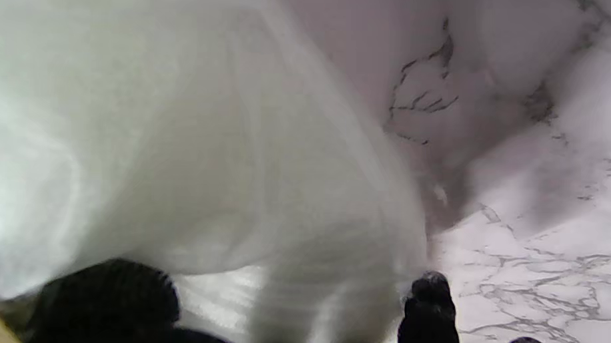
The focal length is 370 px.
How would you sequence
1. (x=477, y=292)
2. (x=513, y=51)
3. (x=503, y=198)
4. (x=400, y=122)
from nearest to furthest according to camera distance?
(x=513, y=51) < (x=400, y=122) < (x=503, y=198) < (x=477, y=292)

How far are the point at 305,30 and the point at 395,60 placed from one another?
0.033 meters

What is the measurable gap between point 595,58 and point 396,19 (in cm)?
6.2

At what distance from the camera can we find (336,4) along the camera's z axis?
11.2cm

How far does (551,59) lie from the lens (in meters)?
0.108

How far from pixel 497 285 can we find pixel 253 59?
0.649ft

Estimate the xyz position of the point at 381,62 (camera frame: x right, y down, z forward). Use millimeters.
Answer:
(26, -37, 122)

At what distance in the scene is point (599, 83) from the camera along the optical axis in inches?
4.31

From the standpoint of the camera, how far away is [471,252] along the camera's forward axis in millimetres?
194

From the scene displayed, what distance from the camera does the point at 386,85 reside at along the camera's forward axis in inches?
5.04

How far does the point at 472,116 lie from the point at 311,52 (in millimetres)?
64

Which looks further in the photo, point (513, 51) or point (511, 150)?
point (511, 150)

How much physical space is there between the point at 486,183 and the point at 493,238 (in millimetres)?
45

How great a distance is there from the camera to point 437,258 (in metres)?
0.203

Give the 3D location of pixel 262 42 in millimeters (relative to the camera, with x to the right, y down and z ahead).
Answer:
(-12, -38, 109)

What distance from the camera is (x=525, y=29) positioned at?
10.3 centimetres

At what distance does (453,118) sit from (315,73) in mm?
56

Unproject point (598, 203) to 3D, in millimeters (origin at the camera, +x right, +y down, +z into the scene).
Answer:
(128, 14, 147)

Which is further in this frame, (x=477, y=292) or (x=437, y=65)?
(x=477, y=292)

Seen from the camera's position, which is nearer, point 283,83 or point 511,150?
point 283,83

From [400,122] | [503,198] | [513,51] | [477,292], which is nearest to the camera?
[513,51]

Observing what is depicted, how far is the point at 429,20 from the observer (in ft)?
0.355

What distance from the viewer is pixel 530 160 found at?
0.139 metres
